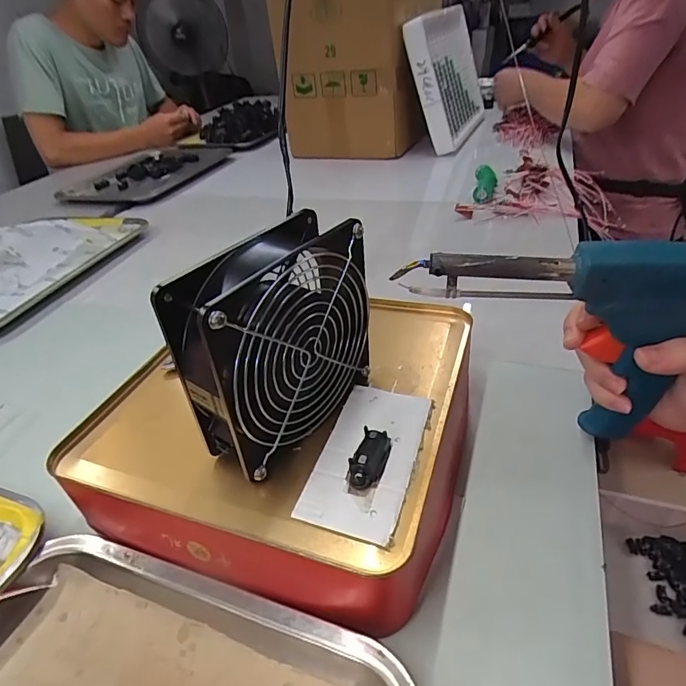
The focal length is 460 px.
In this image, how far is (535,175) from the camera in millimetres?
711

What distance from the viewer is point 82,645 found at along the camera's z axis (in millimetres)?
259

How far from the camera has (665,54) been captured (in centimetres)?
74.2

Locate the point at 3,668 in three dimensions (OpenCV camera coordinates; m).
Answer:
(-0.186, 0.178, 0.252)

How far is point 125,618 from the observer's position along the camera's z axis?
0.267 meters

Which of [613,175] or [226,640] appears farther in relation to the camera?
[613,175]

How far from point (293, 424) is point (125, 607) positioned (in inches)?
5.79

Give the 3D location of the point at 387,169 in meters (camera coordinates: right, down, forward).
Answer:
(0.092, -0.363, 0.962)

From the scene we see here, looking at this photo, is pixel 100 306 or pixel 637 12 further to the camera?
pixel 637 12

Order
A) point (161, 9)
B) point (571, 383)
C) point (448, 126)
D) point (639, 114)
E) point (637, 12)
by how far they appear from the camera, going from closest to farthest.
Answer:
1. point (571, 383)
2. point (637, 12)
3. point (639, 114)
4. point (448, 126)
5. point (161, 9)

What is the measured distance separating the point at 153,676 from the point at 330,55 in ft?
3.201

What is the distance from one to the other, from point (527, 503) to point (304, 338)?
0.611 ft

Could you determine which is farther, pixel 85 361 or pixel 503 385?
pixel 85 361

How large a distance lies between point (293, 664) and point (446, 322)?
254 millimetres

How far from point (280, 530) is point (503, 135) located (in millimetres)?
1010

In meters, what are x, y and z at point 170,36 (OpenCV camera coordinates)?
(-0.848, -1.510, 2.273)

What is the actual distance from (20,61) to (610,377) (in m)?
1.388

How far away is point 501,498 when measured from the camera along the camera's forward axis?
1.016 feet

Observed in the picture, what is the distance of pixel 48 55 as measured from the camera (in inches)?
42.75

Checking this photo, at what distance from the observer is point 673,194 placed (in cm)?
88.8

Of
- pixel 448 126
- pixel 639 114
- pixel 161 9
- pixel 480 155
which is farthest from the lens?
pixel 161 9

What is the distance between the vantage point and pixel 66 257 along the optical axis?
677 mm

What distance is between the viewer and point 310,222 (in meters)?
0.283
